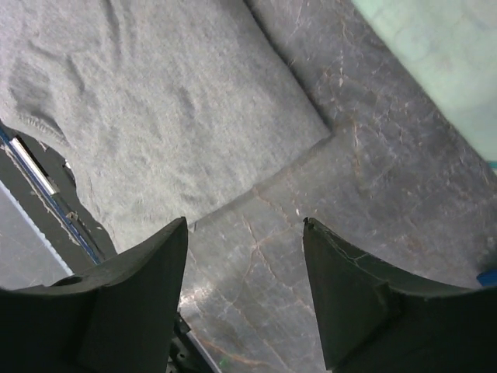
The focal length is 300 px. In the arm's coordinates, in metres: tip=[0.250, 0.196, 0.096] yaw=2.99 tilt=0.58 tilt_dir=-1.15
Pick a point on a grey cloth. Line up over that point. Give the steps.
Grey cloth: at (168, 101)
Where the gripper would land: (285, 165)
Gap right in the image ≈ -0.080 m
Gap up in the image ≈ 0.045 m
Image right, in the arm's axes = (cos(yaw), sin(yaw)) = (cos(2.99), sin(2.99)) = (-0.989, 0.151)
Image up, in the arm's axes = (-sin(yaw), cos(yaw)) = (-0.151, -0.989)
Move = gap right * image right + gap up * image up = -0.080 * (-0.989, 0.151) + 0.045 * (-0.151, -0.989) = (0.072, -0.057) m
New position = tip + move = (0.250, 0.196) + (0.072, -0.057) = (0.322, 0.139) m
Distance to move = sqrt(0.072^2 + (-0.057)^2) = 0.092 m
Lined up before the move (within 0.02 m)? 0.092 >= 0.02, so no
